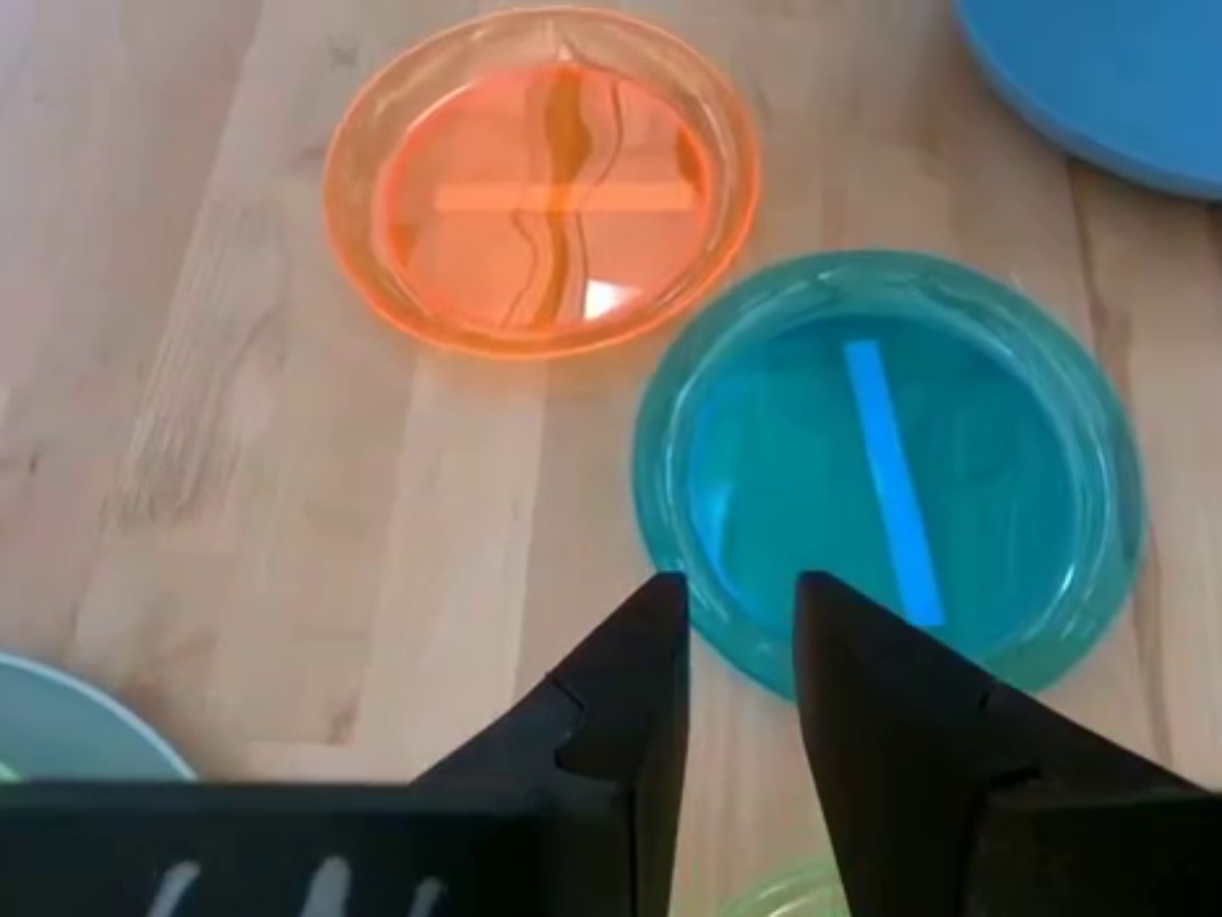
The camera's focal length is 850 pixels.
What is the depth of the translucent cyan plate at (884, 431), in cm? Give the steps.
Real size ≈ 15.9 cm
Edges: (634, 477), (1136, 467)
Size in the image = sqrt((1136 - 634)^2 + (477 - 467)^2) = 502 px
Distance = focal length * real size / size in the image = 850 * 15.9 / 502 = 26.9 cm
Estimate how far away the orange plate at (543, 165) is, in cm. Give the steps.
Real size ≈ 16.1 cm
Edges: (324, 182), (759, 182)
Size in the image = 759 - 324 = 435 px
Distance = focal length * real size / size in the image = 850 * 16.1 / 435 = 31.5 cm
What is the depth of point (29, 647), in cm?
25.8
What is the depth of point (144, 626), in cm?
26.0
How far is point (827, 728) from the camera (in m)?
0.089
